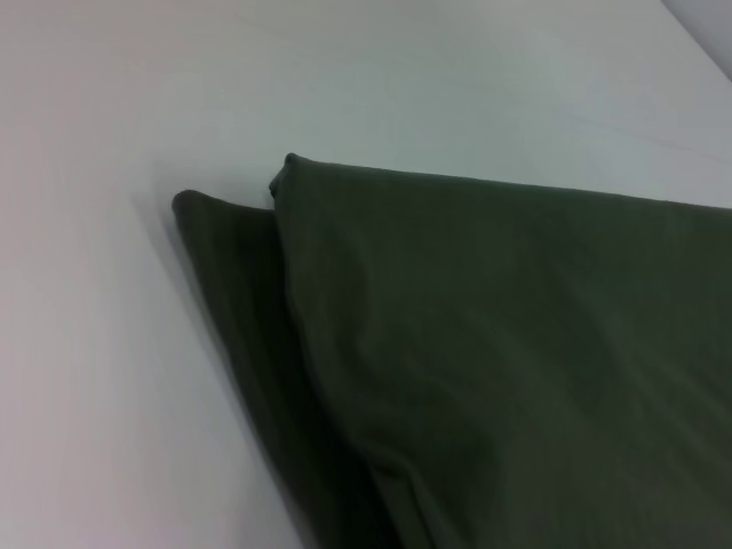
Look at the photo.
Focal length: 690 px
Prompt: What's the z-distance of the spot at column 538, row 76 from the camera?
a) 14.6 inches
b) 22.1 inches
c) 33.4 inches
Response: b

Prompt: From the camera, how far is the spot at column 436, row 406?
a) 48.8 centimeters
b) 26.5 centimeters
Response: b

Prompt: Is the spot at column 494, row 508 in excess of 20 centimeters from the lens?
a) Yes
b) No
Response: a

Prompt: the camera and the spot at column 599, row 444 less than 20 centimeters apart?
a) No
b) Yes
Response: a

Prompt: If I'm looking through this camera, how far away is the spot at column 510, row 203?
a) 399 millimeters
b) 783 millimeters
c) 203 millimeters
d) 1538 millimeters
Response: a

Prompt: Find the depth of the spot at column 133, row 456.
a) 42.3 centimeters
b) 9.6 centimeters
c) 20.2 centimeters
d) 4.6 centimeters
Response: c

